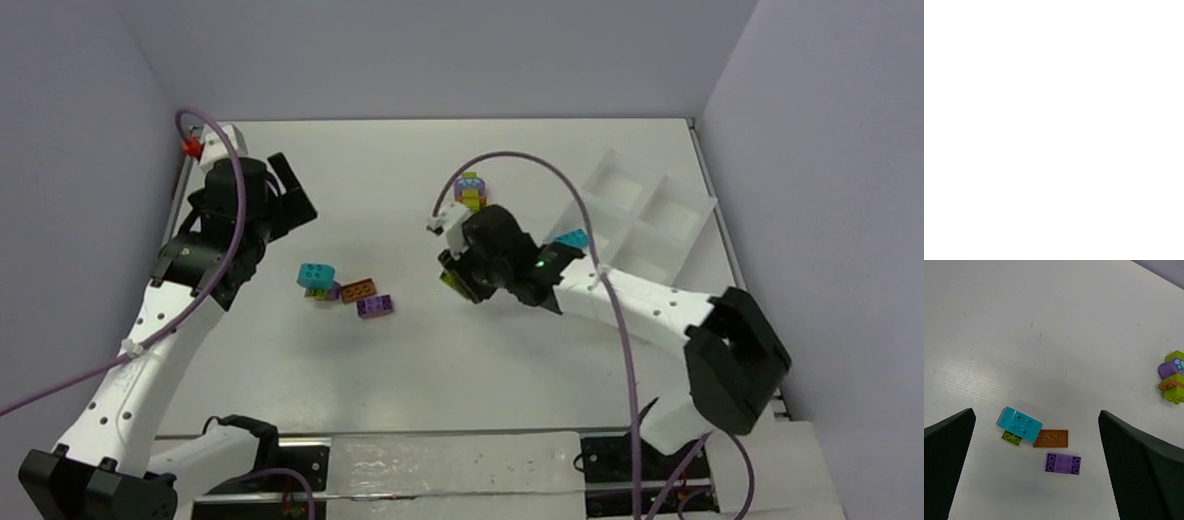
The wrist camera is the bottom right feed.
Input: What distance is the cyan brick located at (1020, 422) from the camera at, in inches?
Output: Around 12.3 inches
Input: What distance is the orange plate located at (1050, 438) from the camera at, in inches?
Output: Around 15.5 inches
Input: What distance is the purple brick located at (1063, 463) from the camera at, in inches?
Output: Around 14.9 inches
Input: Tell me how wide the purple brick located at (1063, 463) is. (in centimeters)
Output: Around 3.2 centimeters
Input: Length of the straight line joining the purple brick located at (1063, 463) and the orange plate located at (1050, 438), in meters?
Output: Around 0.048 meters
